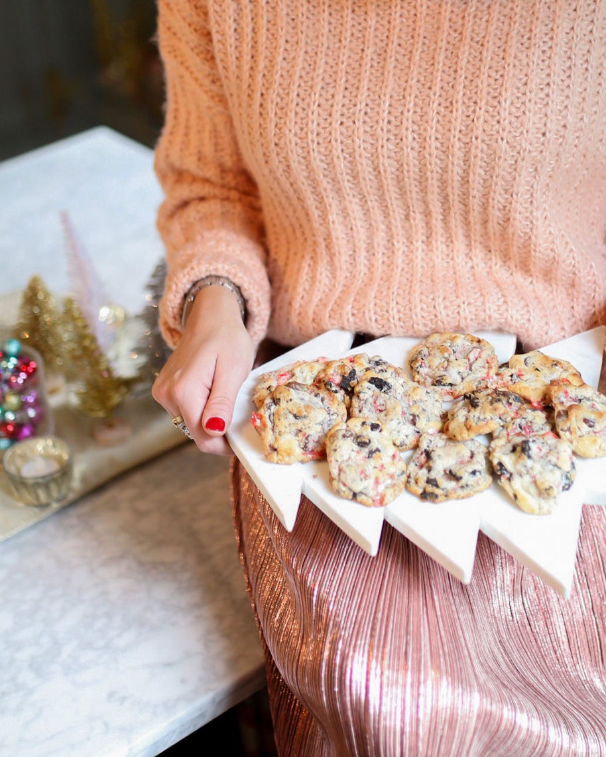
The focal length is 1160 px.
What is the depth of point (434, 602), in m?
0.96
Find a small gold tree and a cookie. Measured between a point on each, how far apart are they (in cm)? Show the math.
Small gold tree: pixel (92, 366), depth ≈ 143.1 cm
Cookie: pixel (398, 406), depth ≈ 97.1 cm
Gap across the image ≈ 34.0 cm
Depth gap = 143.1 - 97.1 = 46.0 cm
Straight-line distance = sqrt(gap across the image^2 + depth gap^2) = sqrt(34.0^2 + 46.0^2) = 57.2 cm
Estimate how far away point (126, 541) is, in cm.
133.7
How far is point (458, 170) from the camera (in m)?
1.06
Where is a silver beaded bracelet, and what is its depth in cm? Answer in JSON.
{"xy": [211, 283], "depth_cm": 115.2}
